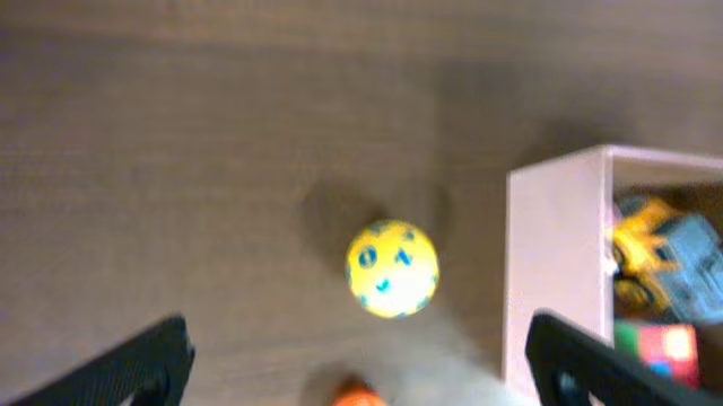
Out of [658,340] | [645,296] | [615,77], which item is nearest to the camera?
[658,340]

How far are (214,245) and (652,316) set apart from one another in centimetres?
37.6

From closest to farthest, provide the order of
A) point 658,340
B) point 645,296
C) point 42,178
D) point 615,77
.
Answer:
point 42,178, point 658,340, point 645,296, point 615,77

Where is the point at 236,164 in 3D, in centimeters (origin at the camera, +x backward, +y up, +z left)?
(-28.9, 3.1, 9.9)

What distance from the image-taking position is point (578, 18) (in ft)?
1.217

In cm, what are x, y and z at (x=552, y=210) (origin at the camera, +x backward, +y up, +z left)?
(-27.3, -0.5, -14.2)

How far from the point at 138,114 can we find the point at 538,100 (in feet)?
1.146

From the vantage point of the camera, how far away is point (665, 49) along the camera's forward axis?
0.390 m

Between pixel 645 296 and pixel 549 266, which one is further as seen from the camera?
pixel 645 296

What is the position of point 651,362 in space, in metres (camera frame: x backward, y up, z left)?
(-0.286, -0.126, -0.228)

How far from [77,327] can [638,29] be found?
1.900ft

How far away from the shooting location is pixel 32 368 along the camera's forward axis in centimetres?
24.8

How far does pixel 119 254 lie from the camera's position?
266 mm

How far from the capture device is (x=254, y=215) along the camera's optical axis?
28.8 cm

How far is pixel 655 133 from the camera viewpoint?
1.232 feet

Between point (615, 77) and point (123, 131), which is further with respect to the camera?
point (615, 77)

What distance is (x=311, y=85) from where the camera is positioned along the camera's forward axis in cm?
30.7

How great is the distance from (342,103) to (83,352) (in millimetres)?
268

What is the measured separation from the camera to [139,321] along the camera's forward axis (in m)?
0.264

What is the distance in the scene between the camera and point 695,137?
0.385 metres

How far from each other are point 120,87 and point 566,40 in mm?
407

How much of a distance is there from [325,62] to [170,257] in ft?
0.657

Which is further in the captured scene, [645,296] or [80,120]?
[645,296]
